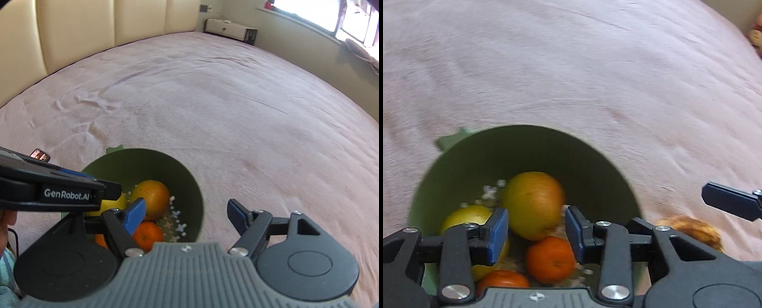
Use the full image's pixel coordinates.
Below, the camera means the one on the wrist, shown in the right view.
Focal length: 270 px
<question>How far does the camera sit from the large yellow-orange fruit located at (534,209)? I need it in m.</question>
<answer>Around 0.231 m</answer>
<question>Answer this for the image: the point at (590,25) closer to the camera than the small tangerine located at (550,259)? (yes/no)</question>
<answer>No</answer>
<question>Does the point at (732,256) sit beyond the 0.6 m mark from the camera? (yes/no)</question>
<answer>No</answer>
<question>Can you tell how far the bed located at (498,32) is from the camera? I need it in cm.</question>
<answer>Around 42.3 cm</answer>
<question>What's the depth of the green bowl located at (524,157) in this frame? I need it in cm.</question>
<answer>Around 26.7 cm</answer>
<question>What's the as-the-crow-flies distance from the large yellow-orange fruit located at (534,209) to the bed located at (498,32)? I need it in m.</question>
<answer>Around 0.334 m</answer>
